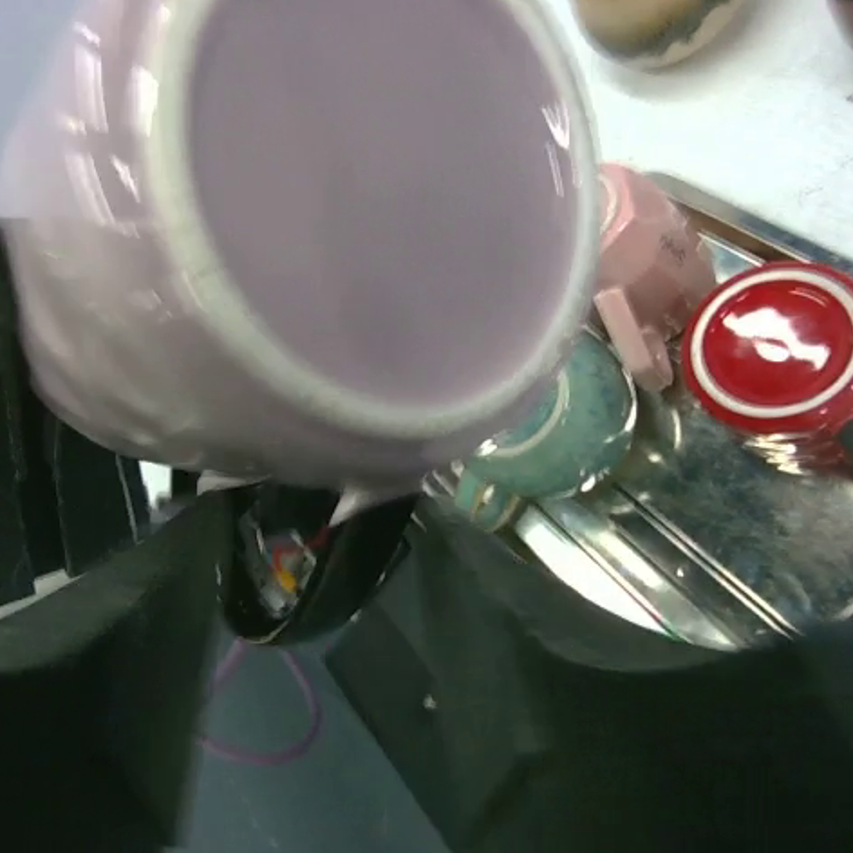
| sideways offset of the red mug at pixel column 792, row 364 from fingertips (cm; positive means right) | +20.5 |
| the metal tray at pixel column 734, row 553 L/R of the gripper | right |
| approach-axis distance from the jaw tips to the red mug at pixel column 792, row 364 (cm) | 13.7 |
